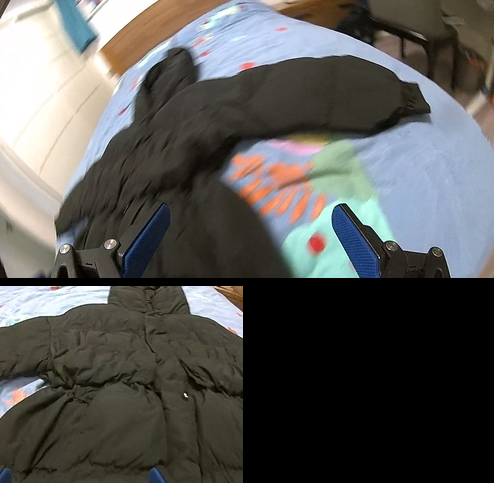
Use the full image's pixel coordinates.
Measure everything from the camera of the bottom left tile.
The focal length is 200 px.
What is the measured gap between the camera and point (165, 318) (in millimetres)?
507

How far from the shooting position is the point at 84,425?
0.238 m

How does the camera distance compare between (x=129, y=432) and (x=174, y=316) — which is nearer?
(x=129, y=432)

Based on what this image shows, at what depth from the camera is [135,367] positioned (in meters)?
0.339

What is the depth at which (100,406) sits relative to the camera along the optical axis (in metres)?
0.252

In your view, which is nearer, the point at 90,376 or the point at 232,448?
the point at 232,448

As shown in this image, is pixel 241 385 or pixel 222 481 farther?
pixel 241 385

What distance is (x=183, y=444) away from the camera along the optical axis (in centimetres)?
22.3

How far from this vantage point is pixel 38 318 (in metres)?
0.463

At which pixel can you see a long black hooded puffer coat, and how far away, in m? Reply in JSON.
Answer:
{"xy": [114, 428], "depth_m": 0.221}

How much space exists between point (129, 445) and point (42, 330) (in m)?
0.339

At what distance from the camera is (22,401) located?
0.257m

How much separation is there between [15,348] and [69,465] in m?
0.282

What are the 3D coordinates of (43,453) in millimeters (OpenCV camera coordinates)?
(-99, 88, 225)

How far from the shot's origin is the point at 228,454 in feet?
0.716

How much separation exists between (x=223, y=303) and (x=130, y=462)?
991 millimetres

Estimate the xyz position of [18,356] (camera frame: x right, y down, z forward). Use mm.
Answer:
(-199, -62, 343)

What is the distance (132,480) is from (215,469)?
0.367ft
